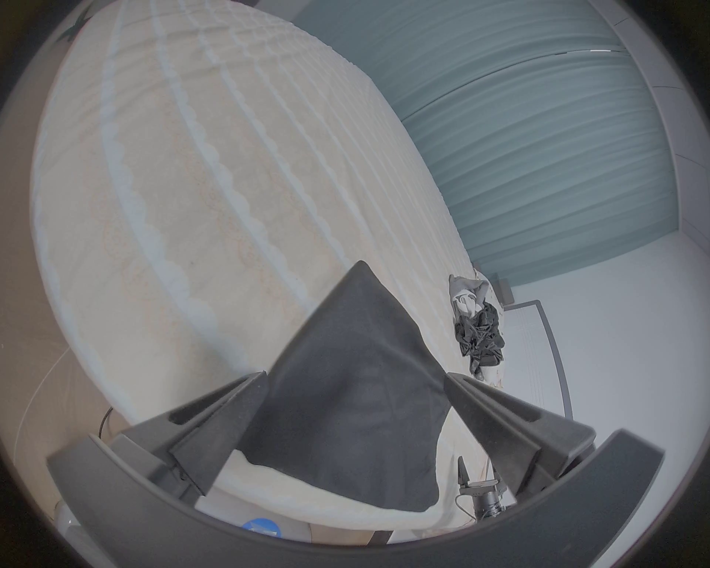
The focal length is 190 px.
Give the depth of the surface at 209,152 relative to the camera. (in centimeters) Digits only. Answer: 12.1
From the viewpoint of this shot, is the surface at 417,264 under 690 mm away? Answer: yes
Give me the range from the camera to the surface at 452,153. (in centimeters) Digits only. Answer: 117.7
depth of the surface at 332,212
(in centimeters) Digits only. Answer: 22.9
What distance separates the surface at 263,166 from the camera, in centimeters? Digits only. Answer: 16.4
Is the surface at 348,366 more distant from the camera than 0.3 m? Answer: no
